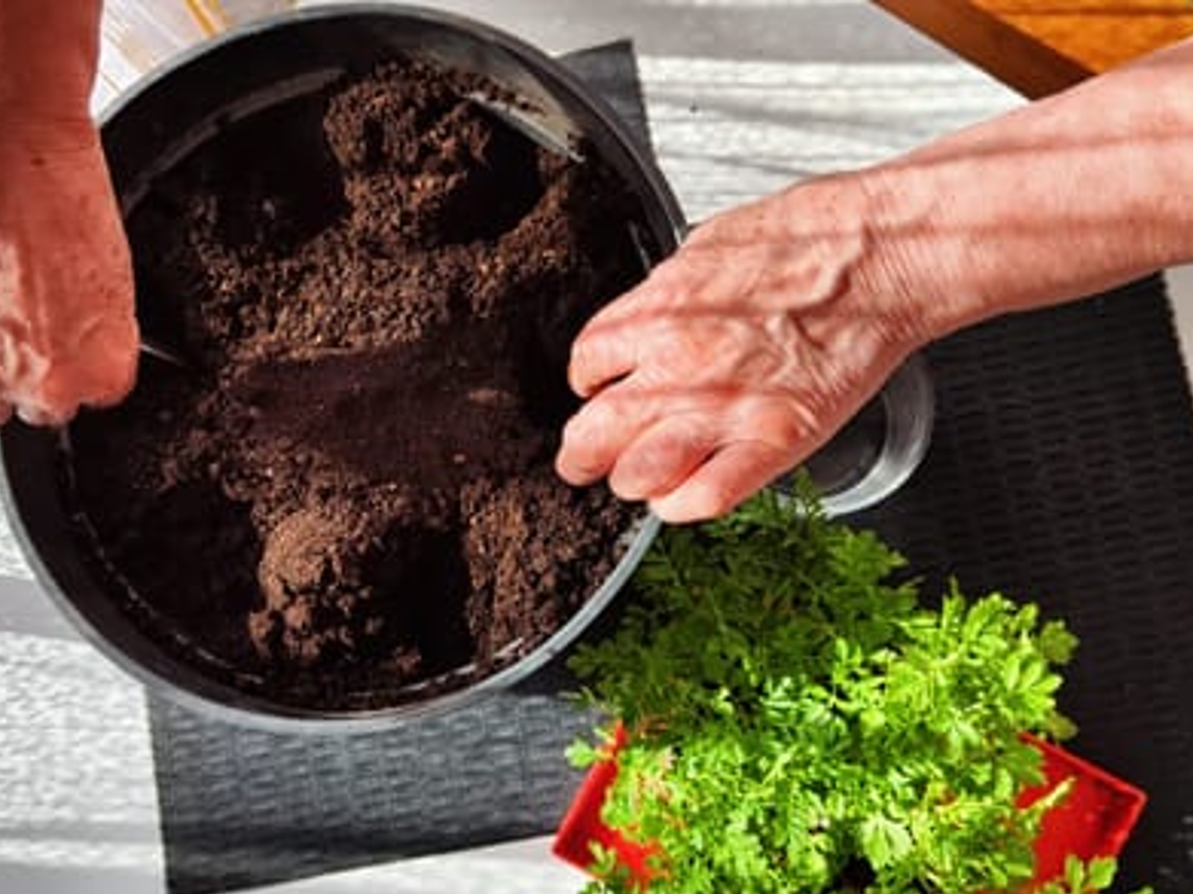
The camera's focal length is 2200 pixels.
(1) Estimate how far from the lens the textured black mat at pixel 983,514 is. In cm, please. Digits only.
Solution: 80.2
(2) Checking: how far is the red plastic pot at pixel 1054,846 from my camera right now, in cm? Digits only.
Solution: 73.9
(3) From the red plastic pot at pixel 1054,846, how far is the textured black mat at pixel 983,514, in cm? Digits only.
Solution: 12.9
